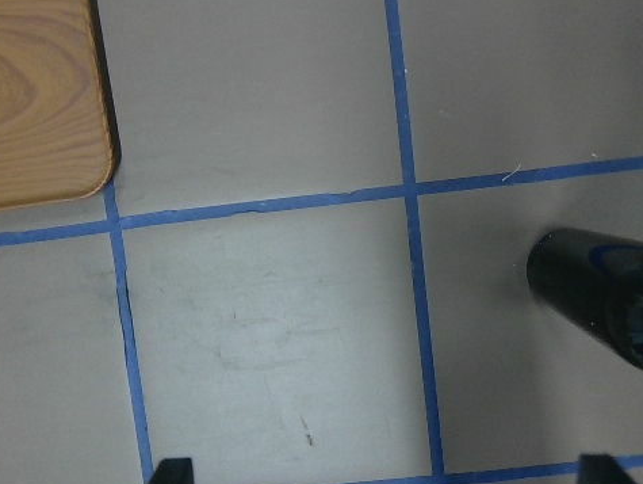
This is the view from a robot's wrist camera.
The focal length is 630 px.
What's the 3D distance the spot at [136, 247] to the spot at [355, 296]? I need it in millimetres.
183
Distance from the spot at [45, 83] to the spot at [552, 10]? I need it in millimetres.
403
Measure the spot at [29, 39] to the spot at [73, 399], straight line. I need it in millimetres.
294
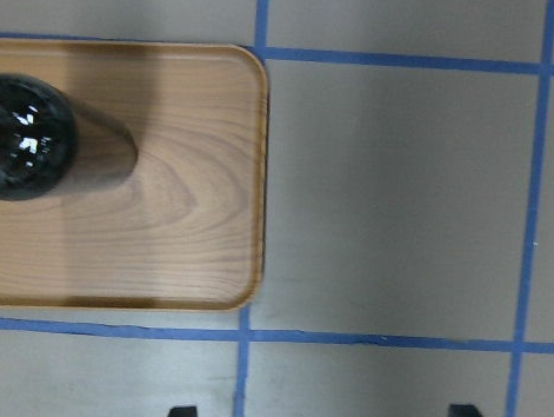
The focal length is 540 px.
What's the 3D distance the spot at [524, 199] to the spot at [356, 180]? I need it in millimetres.
146
Distance from the spot at [120, 324] to the spot at [58, 255]? I need it in millimetres.
79
Measure the spot at [488, 5] to the spot at [462, 131], straight line. I need it in millimetres.
106
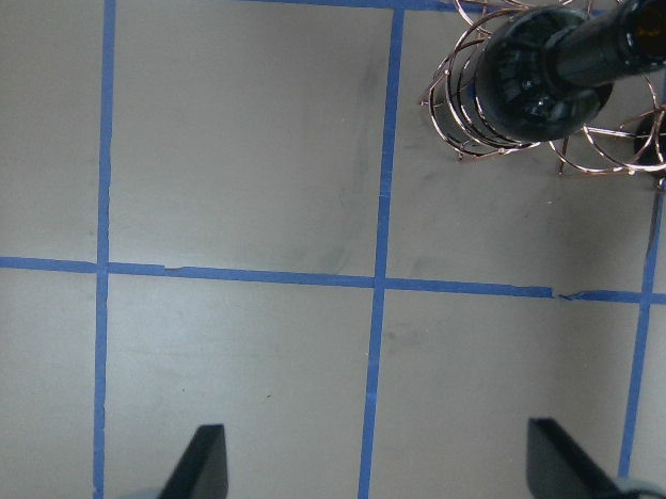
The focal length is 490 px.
What's the 3D distance the spot at [599, 447] to the spot at [162, 246]? I need it in millimetres.
435
Distance from the spot at [316, 47] to the spot at [314, 280]? I need it in millimetres.
200
Measure the spot at [196, 206] to the spot at [92, 42], straight line. I need it in millimetres.
163
